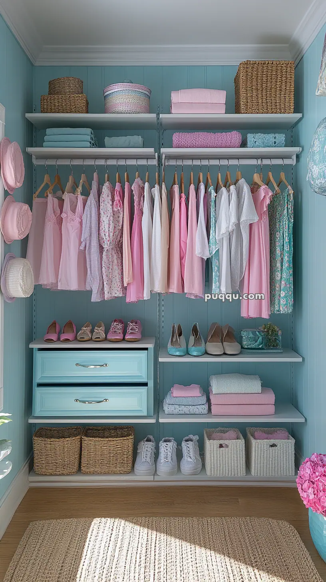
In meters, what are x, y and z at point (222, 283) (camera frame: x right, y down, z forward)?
(0.37, -0.05, 2.65)

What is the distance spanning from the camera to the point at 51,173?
306 cm

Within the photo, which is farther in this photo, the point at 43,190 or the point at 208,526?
the point at 43,190

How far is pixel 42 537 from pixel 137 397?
0.95 meters

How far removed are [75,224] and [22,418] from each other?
1.30 m

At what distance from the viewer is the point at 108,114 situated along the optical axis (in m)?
2.70

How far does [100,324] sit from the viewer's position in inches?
117

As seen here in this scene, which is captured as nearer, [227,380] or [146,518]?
[146,518]

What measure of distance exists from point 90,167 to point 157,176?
1.98 feet

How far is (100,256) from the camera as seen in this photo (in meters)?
2.74

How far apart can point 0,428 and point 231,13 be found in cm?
275

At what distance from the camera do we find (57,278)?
9.13ft

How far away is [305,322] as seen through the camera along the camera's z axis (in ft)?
9.07

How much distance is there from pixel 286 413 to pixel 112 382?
118 cm

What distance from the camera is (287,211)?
8.86 ft

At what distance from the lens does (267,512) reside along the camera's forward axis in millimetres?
2439

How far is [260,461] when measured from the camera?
2742 millimetres

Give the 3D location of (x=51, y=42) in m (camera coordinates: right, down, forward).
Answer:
(-0.76, -1.69, 2.88)

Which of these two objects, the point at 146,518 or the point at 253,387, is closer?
the point at 146,518

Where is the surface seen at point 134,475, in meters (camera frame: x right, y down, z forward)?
(-0.19, 1.21, 2.78)

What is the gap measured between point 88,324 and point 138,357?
0.44 metres
